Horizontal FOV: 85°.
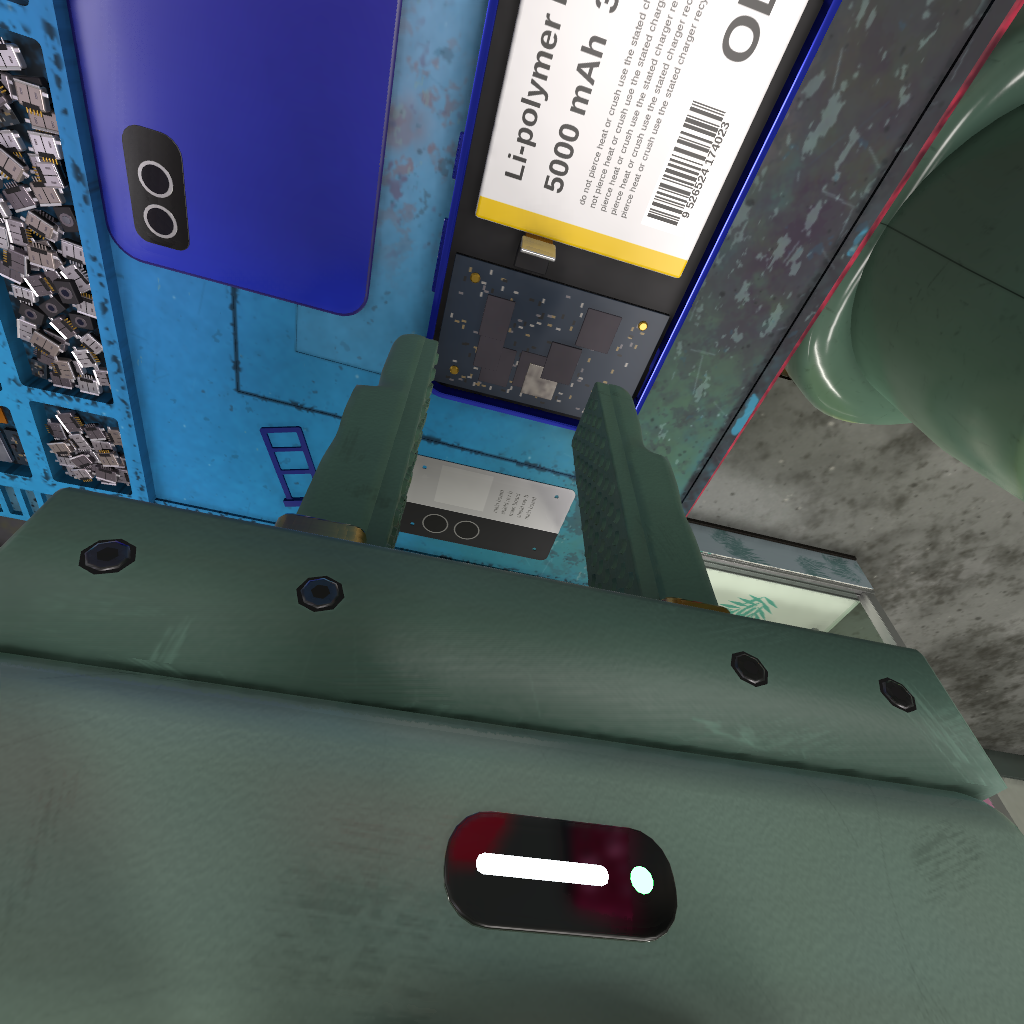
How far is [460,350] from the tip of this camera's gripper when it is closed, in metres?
0.043

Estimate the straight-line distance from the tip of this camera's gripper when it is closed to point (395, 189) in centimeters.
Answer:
6.7

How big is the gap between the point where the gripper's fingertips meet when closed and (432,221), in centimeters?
5.8

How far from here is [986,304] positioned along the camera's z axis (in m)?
0.491

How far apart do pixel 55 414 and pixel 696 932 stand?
25.4 centimetres

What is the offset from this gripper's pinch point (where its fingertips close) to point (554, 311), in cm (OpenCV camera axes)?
(1.4, -3.1, 2.5)

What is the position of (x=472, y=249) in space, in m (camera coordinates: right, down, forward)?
(-0.012, -0.077, 0.164)

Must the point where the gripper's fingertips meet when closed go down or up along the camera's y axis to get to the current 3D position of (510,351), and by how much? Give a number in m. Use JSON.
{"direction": "up", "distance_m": 0.021}

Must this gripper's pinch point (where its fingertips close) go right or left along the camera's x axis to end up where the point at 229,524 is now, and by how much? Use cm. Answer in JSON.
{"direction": "left", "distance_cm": 3.1}

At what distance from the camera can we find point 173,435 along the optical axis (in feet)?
0.692

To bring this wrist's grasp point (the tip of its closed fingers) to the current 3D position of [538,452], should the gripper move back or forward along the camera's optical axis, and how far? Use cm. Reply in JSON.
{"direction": "forward", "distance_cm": 6.5}

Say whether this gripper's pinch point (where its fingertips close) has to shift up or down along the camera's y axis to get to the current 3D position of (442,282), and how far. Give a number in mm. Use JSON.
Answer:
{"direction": "up", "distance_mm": 36}

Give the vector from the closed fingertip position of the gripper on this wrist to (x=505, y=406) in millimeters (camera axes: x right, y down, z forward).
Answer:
(-2, -5, 45)

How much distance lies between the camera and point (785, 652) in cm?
7.1

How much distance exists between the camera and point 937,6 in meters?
0.130

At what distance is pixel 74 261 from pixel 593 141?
154 millimetres

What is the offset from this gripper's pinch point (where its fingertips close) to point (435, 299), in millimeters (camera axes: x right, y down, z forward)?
(-22, -33, 20)

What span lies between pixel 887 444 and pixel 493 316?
1197mm

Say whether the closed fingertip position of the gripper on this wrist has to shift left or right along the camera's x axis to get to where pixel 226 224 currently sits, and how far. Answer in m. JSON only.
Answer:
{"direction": "left", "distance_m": 0.082}

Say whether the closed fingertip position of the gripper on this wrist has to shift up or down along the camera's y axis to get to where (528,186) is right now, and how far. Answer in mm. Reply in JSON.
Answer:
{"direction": "up", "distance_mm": 55}
